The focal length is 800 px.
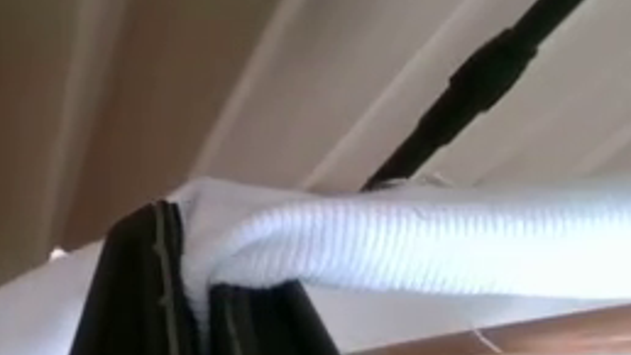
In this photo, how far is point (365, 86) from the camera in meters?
0.86

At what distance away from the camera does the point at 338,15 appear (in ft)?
2.53

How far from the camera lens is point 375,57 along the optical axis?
0.83 metres

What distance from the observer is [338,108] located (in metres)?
0.88

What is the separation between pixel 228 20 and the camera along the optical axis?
742 mm

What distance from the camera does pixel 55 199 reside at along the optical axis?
2.989 ft

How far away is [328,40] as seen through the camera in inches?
31.47

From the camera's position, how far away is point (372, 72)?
847mm
